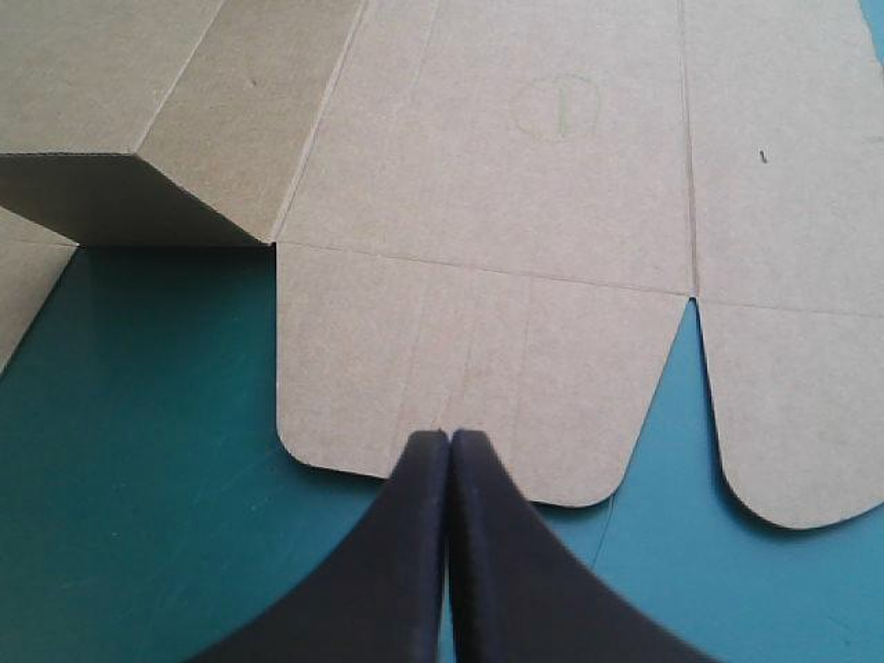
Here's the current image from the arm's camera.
Question: Determine how far the end effector tips are from the lid seen at <456, 388>. Tell me briefly.
Answer: Close to 14.6 centimetres.

